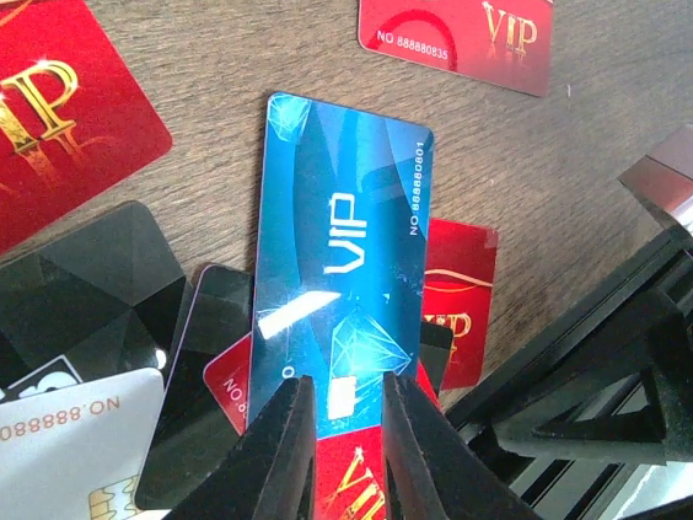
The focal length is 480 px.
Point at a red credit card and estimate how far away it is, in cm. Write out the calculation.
Pixel: (462, 250)
Edges: (449, 388), (464, 224)
Size in the image = sqrt((464 - 449)^2 + (388 - 224)^2) = 165 px
Real size: about 5.3 cm
Depth = focal length * real size / size in the image = 480 * 5.3 / 165 = 15.4 cm
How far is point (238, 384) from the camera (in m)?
0.111
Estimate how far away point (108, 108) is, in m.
0.094
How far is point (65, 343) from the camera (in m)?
0.091
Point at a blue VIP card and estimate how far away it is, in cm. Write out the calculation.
Pixel: (345, 170)
Edges: (327, 437), (351, 110)
Size in the image = sqrt((351 - 327)^2 + (437 - 110)^2) = 328 px
Real size: about 8.6 cm
Depth = focal length * real size / size in the image = 480 * 8.6 / 328 = 12.6 cm
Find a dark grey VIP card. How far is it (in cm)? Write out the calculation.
Pixel: (84, 310)
Edges: (45, 246), (75, 382)
Size in the image = sqrt((75 - 45)^2 + (382 - 246)^2) = 139 px
Real size: about 2.7 cm
Depth = focal length * real size / size in the image = 480 * 2.7 / 139 = 9.3 cm
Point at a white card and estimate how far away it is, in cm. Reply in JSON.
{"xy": [62, 453], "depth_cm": 9.1}
